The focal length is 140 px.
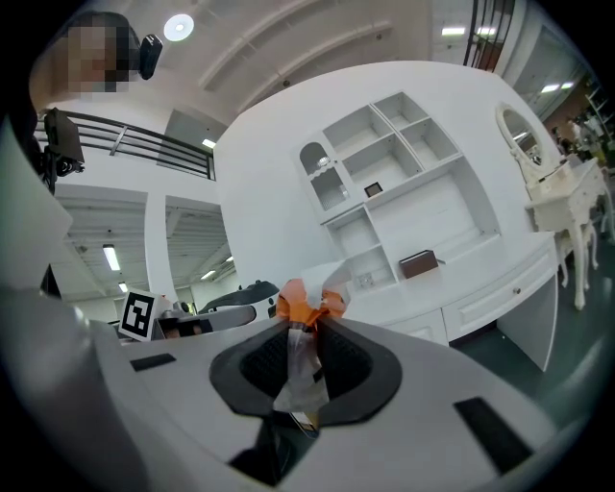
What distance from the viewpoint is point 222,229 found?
2.956 meters

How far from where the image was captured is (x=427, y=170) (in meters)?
0.630

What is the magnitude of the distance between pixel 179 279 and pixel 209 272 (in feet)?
4.529

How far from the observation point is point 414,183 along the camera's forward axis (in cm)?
74.6

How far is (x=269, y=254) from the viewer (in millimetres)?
1468

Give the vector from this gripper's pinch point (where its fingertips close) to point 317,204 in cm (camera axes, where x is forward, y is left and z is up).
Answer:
(81.8, -6.6, 31.9)

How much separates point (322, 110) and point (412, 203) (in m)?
1.212

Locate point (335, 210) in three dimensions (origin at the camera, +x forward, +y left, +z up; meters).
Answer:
(0.869, -0.167, 0.209)

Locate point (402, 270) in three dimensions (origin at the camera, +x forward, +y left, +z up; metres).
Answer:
(0.771, -0.557, -0.153)

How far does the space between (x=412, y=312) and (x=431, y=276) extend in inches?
13.45

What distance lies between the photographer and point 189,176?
1639 mm

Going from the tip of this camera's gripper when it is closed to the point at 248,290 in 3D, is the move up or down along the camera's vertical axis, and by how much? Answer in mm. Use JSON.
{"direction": "down", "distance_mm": 279}

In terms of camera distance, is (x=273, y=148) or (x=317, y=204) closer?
(x=317, y=204)

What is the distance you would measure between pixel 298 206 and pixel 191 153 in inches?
99.10

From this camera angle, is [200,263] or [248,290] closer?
[248,290]

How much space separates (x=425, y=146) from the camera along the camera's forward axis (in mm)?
764

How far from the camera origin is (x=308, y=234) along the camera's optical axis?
4.090 ft

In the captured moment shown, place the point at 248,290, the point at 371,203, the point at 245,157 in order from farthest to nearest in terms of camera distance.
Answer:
the point at 245,157 → the point at 248,290 → the point at 371,203

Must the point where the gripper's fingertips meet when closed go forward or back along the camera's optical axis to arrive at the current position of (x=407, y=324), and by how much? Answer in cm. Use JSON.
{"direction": "forward", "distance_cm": 29.4}

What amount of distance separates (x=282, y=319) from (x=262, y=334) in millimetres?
24

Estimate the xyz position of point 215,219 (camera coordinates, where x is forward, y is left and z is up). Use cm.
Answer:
(251.8, 180.4, 49.2)

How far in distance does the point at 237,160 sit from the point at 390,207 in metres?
1.991

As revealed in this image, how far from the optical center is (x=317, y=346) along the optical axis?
97mm

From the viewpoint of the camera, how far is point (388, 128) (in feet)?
2.355

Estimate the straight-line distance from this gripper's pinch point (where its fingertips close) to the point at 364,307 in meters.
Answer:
0.671

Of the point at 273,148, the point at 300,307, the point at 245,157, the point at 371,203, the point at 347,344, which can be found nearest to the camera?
the point at 347,344

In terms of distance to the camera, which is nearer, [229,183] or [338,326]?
[338,326]
